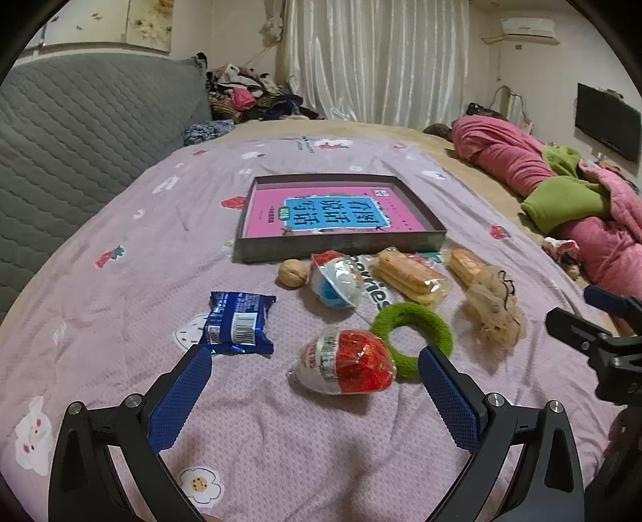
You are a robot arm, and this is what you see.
how far behind the spot at [417, 417], depth-wise, is the spot at [305, 215], in mm?
254 mm

Distance from camera: which is greater, the spot at [472, 109] or the spot at [489, 352]?
the spot at [472, 109]

Please determine how far apart the spot at [222, 432] and the spot at [349, 96] are. Report lengths in mm.
2767 mm

I need to know: is the spot at [222, 432] nearer the camera than the spot at [349, 96] is?
yes

Next, the distance between the spot at [489, 352] and the spot at [409, 193]. Report lengths in mm.
348 mm

Depth reading at the spot at [409, 193], in mm?
451 mm

